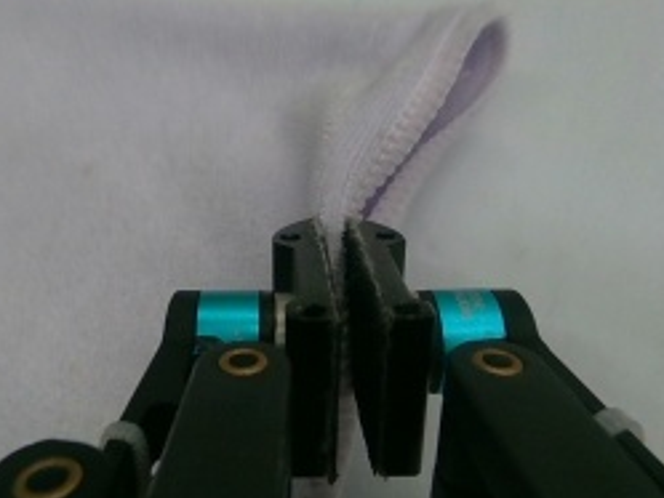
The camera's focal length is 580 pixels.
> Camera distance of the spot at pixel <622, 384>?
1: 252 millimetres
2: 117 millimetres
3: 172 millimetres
2
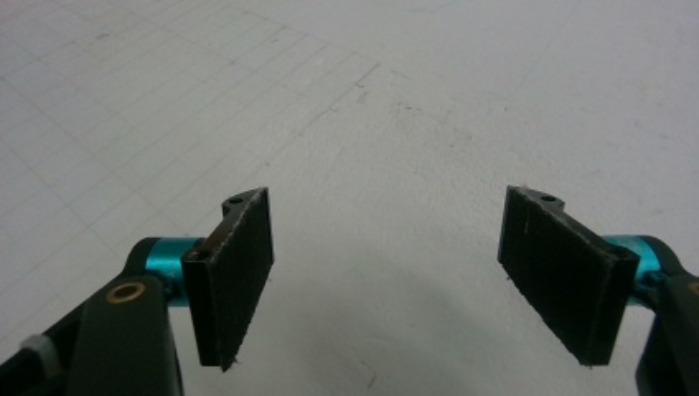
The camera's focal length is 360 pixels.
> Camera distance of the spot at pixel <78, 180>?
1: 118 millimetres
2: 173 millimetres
2
